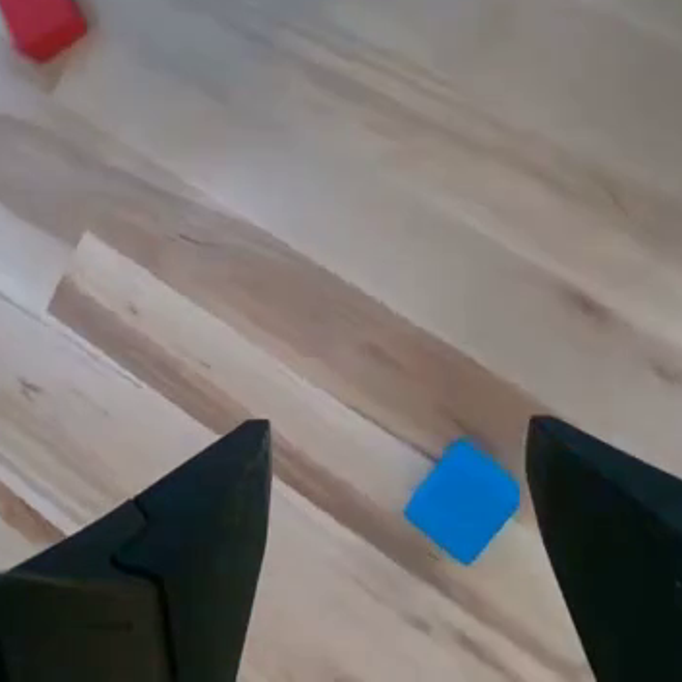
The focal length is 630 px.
> If a caption for this image read 'the blue cube at (464, 499) is on the right, the red bar block at (45, 18) is on the left', would the caption contain an error?
no
> Taking the top-left corner as the origin, which would have the minimum y pixel coordinate, the red bar block at (45, 18) or the blue cube at (464, 499)?
the red bar block
> Trimming the image from the top edge downward, which of the red bar block at (45, 18) or the blue cube at (464, 499) stays visible longer?
the blue cube
> Rotate the picture 270 degrees clockwise. Does the blue cube at (464, 499) end up above or below the red bar block at (45, 18)?
above
